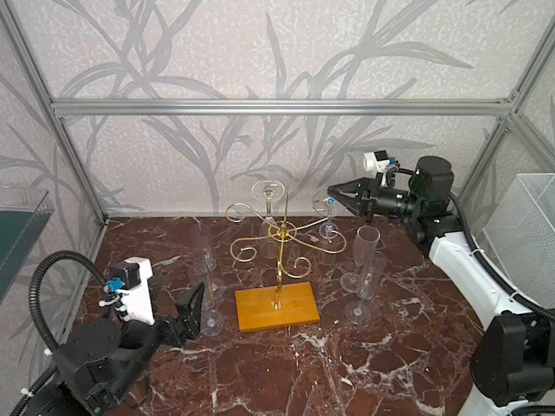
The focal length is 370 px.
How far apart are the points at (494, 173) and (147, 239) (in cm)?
106.6
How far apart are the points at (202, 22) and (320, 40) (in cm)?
27.4
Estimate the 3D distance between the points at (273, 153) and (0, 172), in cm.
68.8
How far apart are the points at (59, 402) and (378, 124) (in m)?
0.980
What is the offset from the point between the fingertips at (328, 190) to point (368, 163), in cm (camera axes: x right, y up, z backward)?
8.0, 5.4, 0.8
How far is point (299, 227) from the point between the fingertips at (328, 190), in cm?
9.8
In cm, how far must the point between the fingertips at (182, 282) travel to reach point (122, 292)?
13.5
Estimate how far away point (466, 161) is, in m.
1.132
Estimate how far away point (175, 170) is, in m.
1.152
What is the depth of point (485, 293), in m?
0.529
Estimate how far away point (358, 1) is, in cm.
80.9
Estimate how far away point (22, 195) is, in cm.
88.8
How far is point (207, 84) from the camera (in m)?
0.939
